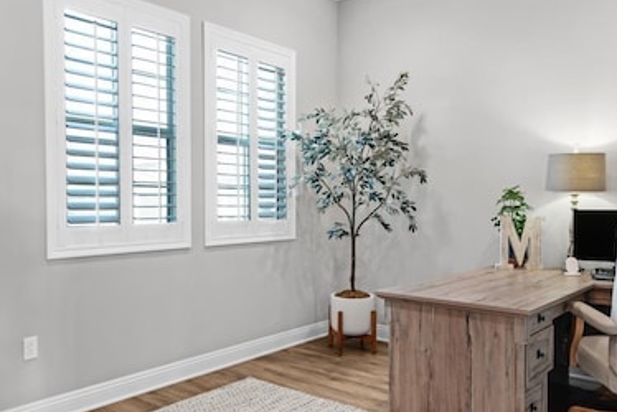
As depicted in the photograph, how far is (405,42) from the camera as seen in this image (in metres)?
4.71

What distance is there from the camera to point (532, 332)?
247 centimetres

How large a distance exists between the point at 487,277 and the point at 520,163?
3.73 ft

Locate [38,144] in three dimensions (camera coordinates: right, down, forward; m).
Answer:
(-1.45, -0.33, 3.05)

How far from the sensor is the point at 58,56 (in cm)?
313

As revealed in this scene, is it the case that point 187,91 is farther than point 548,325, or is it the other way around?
point 187,91

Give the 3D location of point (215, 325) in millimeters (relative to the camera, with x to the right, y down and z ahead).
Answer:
(-667, 858, 4041)

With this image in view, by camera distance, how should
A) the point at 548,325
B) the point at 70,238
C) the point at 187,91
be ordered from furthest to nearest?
the point at 187,91, the point at 70,238, the point at 548,325

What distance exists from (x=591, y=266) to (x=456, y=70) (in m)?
1.80

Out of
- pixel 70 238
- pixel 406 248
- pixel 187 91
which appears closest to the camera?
pixel 70 238

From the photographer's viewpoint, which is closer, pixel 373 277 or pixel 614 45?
pixel 614 45

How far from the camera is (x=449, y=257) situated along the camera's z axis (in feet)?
14.6

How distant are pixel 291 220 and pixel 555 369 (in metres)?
2.29

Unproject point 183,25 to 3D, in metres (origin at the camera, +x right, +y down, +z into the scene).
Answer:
(-0.83, -1.20, 3.78)

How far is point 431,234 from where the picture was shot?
4.56 m

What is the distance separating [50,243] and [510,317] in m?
2.40

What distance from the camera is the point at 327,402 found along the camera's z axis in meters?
3.37

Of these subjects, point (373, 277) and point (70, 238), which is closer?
point (70, 238)

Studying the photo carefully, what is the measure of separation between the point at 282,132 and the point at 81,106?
68.9 inches

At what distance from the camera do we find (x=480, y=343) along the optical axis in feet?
8.13

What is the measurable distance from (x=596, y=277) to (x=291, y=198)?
2.36 m

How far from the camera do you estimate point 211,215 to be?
4.00 metres

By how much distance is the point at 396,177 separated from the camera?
15.4 feet
